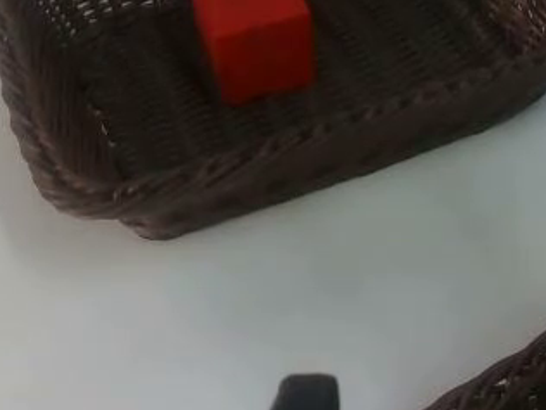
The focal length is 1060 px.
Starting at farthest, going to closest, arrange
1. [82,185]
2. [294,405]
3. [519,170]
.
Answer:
[519,170] > [82,185] > [294,405]

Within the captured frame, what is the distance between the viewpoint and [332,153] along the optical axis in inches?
19.08

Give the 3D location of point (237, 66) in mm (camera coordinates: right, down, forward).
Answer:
(-18, -68, 522)

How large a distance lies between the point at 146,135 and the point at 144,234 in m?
0.056

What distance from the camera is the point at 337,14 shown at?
58.1 cm

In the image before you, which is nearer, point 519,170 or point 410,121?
point 410,121

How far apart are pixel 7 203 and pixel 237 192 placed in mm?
127

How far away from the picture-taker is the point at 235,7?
514mm

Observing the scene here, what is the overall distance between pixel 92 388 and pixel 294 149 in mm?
138

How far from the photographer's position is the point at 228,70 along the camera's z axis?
1.714ft

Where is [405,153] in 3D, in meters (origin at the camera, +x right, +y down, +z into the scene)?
(0.066, -0.026, 0.526)

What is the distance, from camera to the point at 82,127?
52.3cm

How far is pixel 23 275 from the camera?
515 mm

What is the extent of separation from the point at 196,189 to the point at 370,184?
0.370 feet

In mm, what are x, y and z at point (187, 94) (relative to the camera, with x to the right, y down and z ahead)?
(-45, -58, 554)

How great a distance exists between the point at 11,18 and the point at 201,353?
0.611 ft

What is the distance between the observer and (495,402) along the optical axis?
39.6 cm

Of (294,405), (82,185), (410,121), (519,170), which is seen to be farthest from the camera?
(519,170)

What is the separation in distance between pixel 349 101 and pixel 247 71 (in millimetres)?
56

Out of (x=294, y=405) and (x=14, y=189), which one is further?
(x=14, y=189)

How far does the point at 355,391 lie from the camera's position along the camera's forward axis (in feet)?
1.531

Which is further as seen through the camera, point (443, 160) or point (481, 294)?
point (443, 160)

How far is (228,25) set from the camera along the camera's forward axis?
0.507m
